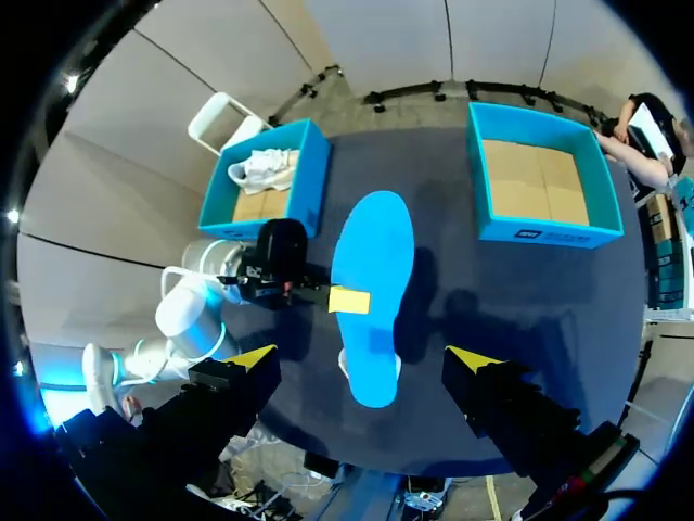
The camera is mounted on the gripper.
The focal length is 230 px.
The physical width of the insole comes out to 0.07 metres.
